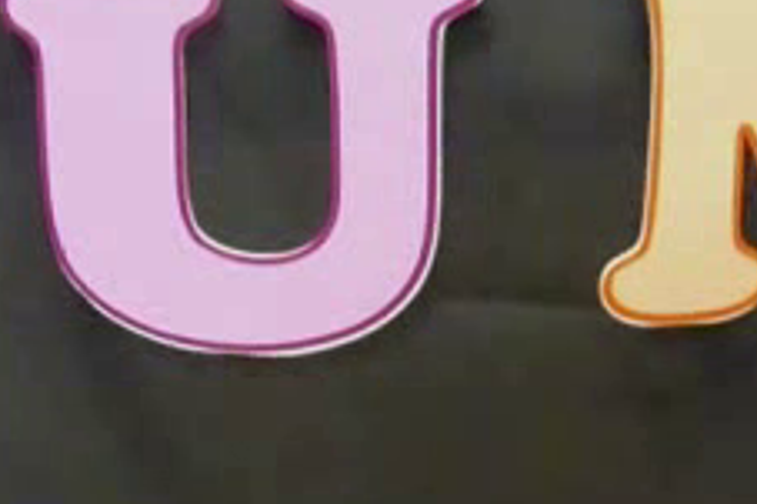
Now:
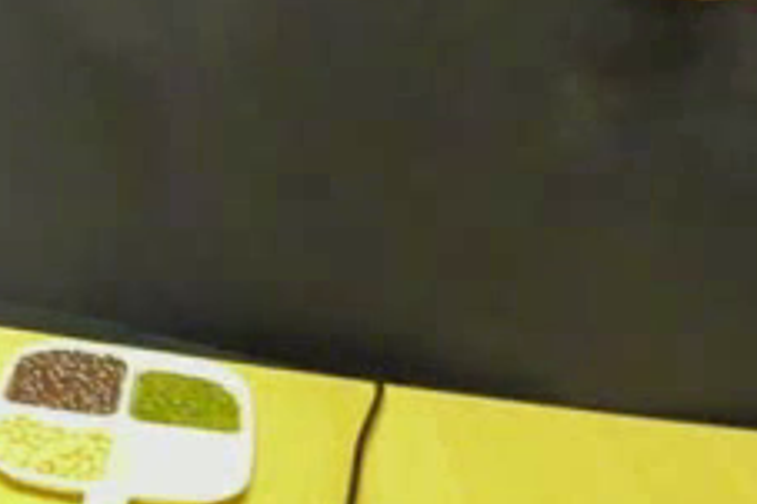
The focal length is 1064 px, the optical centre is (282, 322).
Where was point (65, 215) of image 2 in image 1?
out of view
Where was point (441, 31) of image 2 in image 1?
[487, 391]
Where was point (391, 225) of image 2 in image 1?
out of view
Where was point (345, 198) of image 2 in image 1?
out of view
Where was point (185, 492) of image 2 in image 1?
out of view
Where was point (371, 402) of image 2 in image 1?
out of view
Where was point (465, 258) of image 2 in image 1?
out of view
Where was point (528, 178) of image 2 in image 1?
out of view
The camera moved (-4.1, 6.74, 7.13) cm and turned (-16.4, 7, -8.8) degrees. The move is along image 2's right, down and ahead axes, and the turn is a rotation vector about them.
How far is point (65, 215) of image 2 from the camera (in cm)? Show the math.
In image 1: out of view, so can't triangulate
Depth by eye ≈ 70.2 cm
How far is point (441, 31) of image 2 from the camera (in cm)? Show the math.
In image 1: (487, 391)
Lens distortion: too large to triangulate
Depth by eye ≈ 62.6 cm
